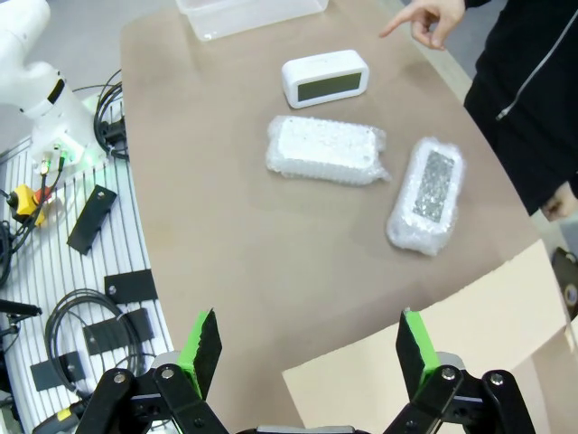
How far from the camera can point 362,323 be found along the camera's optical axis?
0.413m

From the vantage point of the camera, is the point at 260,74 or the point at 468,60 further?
the point at 468,60

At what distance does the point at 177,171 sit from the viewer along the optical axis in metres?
0.494

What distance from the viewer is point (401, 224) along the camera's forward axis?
0.413 m

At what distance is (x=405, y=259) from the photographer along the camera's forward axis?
17.31 inches

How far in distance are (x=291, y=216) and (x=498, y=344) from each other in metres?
0.320

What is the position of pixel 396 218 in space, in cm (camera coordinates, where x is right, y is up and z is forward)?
(14.3, 0.7, 42.2)

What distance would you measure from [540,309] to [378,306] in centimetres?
21.6

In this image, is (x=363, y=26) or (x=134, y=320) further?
(x=363, y=26)

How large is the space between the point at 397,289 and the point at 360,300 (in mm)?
54

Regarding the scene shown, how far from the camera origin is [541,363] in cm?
36.1

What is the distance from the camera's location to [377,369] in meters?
0.282

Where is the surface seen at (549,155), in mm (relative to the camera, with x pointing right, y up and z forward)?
(494, 130, 469)

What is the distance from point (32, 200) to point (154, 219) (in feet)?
1.327

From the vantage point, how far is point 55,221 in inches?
24.71

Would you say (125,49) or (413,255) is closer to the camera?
(413,255)

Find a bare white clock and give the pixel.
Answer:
(325, 79)

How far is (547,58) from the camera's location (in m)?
0.381

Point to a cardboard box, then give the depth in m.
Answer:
[488,316], 0.294 m
